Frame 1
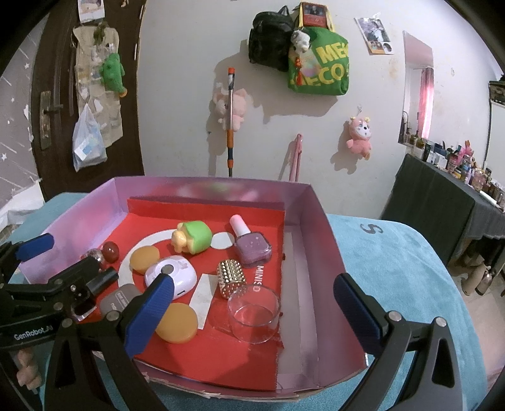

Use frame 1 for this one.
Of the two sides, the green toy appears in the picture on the left.
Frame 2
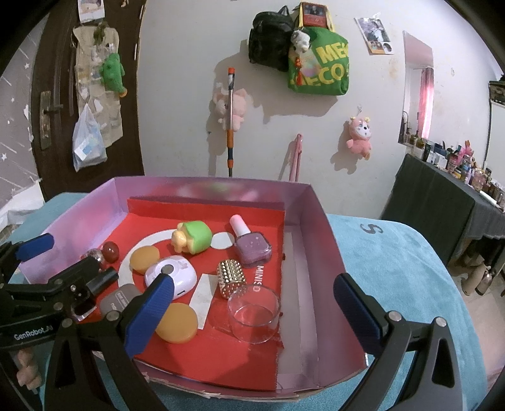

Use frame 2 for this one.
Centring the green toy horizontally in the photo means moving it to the right.
